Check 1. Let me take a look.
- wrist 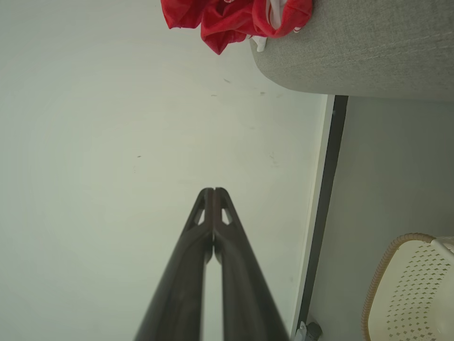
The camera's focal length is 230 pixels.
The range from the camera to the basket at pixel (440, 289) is 410 mm.
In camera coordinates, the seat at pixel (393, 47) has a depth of 165 mm.
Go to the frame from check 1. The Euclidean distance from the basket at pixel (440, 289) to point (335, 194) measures 367 mm.
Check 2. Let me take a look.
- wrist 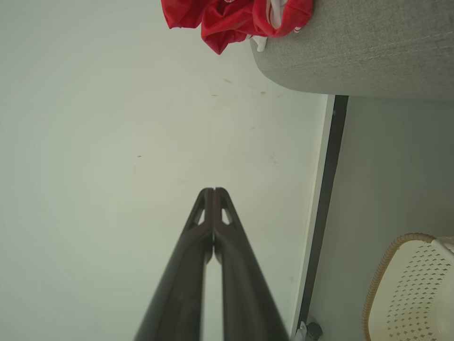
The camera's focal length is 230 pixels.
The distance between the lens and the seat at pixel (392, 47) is 165 mm.
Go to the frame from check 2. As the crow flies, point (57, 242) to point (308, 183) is 814 mm.
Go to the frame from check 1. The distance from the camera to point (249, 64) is 587 mm.
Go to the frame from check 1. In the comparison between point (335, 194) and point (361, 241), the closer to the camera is point (361, 241).
